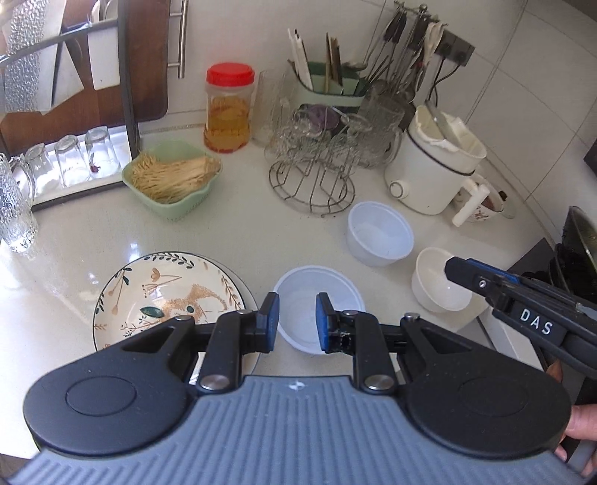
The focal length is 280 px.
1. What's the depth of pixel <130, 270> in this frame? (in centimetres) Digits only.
29.6
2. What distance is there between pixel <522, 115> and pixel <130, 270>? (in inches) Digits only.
47.5
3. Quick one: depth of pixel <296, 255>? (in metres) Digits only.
0.424
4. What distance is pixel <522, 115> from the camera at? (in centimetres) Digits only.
70.5
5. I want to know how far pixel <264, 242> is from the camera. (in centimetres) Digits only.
42.5
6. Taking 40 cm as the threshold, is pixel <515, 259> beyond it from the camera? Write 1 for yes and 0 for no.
1
